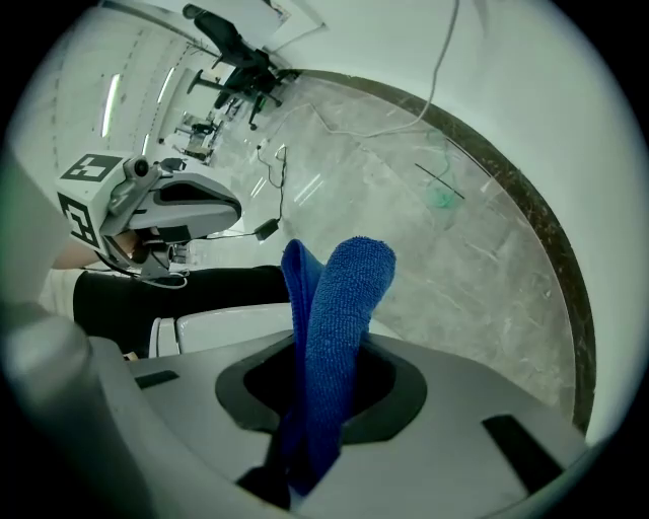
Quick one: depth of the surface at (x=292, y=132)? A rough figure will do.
75 centimeters
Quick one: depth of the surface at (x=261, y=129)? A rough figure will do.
108 centimeters
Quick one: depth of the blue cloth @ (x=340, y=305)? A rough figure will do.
8 centimeters
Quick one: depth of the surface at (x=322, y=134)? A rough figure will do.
59 centimeters
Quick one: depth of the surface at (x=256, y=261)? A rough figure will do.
86 centimeters
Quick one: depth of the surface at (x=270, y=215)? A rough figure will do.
80 centimeters
